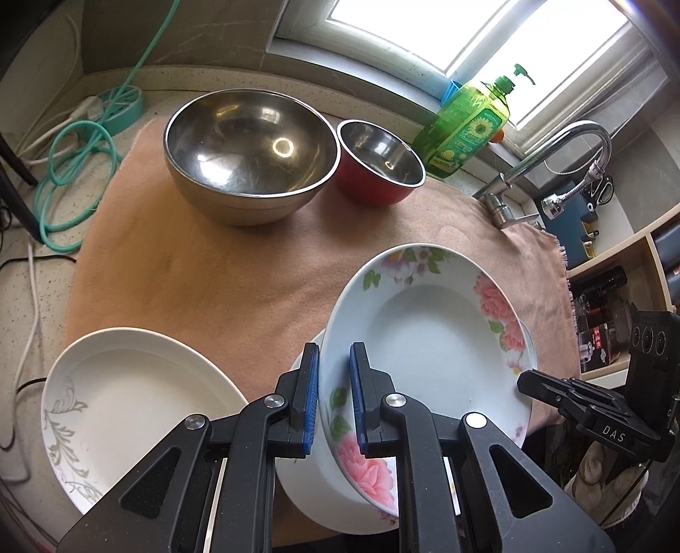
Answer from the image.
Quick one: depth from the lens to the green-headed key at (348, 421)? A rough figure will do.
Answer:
no green-headed key visible
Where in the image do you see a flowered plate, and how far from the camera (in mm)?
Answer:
(429, 336), 170mm
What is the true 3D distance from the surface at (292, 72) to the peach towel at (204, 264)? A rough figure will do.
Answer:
around 351mm
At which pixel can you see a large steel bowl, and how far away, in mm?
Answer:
(251, 149), 205mm
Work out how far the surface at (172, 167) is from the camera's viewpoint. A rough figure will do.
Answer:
around 136mm
